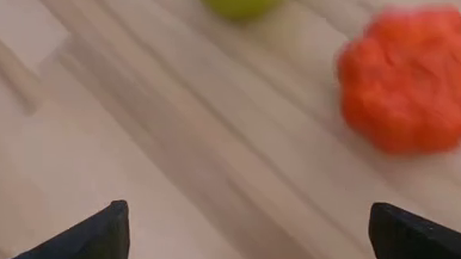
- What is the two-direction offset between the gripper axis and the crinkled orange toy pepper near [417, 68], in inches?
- right 3.2 inches, up 1.1 inches
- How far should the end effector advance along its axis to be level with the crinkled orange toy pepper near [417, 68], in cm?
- ~8.3 centimeters
